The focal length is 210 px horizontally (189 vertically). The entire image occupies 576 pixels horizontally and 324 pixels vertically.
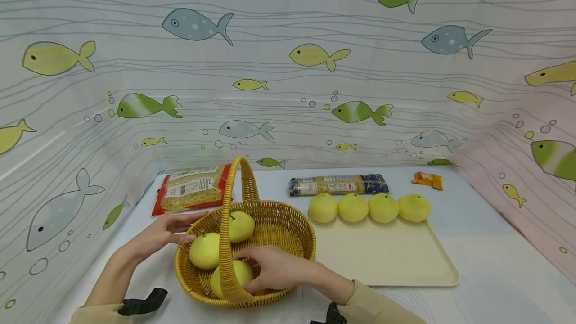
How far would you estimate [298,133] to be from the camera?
649 mm

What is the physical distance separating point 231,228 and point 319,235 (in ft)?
0.69

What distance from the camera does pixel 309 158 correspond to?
2.277 feet

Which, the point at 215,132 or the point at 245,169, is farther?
the point at 215,132

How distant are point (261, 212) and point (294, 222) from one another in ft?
0.28

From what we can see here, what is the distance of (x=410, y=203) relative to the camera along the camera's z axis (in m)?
0.51

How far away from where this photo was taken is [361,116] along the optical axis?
614 mm

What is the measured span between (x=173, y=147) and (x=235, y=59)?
355 millimetres

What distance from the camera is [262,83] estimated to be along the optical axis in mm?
556

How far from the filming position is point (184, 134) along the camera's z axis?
63.2 cm

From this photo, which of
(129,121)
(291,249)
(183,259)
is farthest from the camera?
(129,121)

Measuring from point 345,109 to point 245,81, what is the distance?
28.4 centimetres

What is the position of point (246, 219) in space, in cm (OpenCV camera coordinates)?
(-10.1, 14.0, 46.1)

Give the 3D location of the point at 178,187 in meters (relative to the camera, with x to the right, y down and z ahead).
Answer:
(-0.326, 0.080, 0.604)

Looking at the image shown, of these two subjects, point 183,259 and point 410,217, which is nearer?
point 183,259

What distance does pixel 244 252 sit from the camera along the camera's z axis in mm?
382

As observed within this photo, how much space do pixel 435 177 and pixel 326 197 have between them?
403 millimetres

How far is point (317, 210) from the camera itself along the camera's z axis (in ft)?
1.67

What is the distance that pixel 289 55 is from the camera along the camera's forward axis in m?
0.52

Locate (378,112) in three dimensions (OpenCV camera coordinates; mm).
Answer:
(250, -159, 610)

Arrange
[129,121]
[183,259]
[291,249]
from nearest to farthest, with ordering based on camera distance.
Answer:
[183,259], [291,249], [129,121]

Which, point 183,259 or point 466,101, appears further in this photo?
point 466,101

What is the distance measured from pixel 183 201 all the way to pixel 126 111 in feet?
0.95
